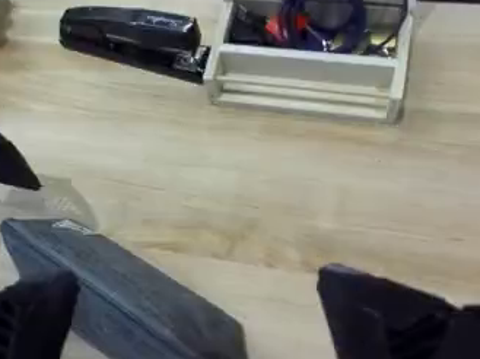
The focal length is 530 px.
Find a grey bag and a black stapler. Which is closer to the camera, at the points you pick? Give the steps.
Grey bag: pixel (148, 321), depth ≈ 37.7 cm
Black stapler: pixel (145, 38), depth ≈ 53.8 cm
Compare the depths: 37.7 < 53.8
Closer to the camera: grey bag
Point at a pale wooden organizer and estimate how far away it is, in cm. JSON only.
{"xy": [345, 86], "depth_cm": 51.5}
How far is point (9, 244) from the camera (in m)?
0.426
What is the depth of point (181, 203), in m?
0.511
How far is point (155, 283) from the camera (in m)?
0.422
